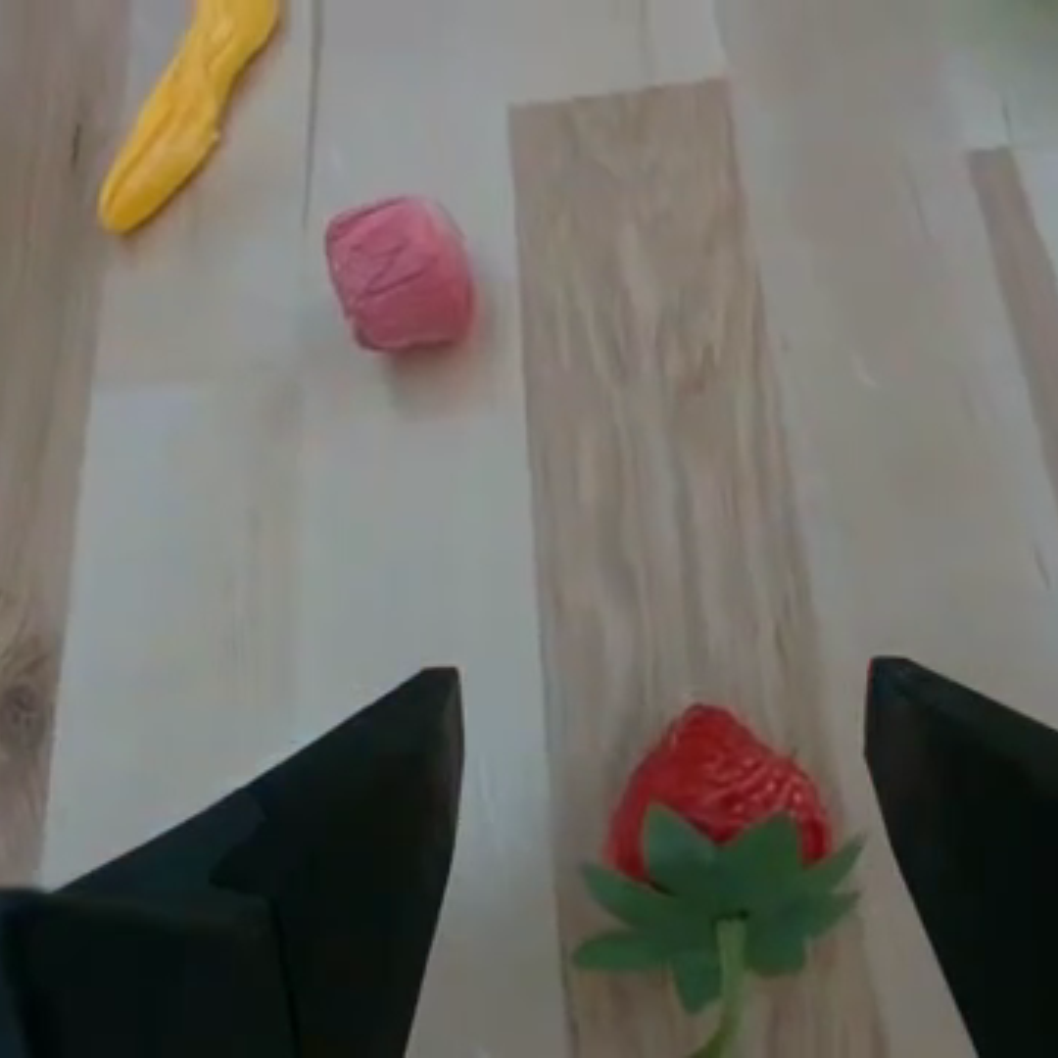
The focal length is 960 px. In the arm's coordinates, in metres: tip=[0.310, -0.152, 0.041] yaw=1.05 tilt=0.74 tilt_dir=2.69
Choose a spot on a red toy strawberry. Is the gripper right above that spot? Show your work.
Red toy strawberry: at (721, 897)
Spot straight below the gripper: (655, 751)
Error right in the picture ≈ 0.008 m
Error up in the picture ≈ -0.020 m
Picture right, in the arm's axes = (cos(yaw), sin(yaw)) = (cos(1.05), sin(1.05)) = (0.498, 0.867)
Picture up, in the arm's axes = (-sin(yaw), cos(yaw)) = (-0.867, 0.498)
Move = error right * picture right + error up * picture up = 0.008 * (0.498, 0.867) + (-0.020) * (-0.867, 0.498) = (0.021, -0.003) m
New position = tip + move = (0.310, -0.152) + (0.021, -0.003) = (0.331, -0.155) m
Length of the move = sqrt(0.021^2 + (-0.003)^2) = 0.021 m
Lined up (within 0.02 m)? 0.021 >= 0.02, so no
